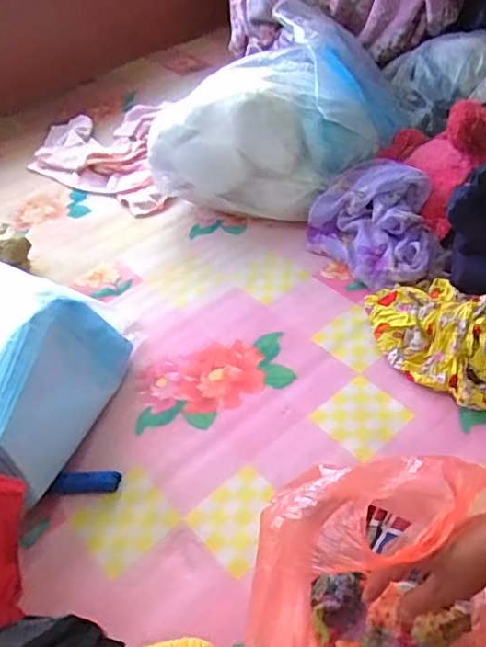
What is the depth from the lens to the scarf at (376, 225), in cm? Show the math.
Edges: (307, 241), (439, 241)
Physical size across the view ≈ 23.9 cm
Size in the image = 439 - 307 = 132 px
Focal length ≈ 570 px
Depth = focal length · physical size / size in the image = 570 · 23.9 / 132 = 103.2 cm
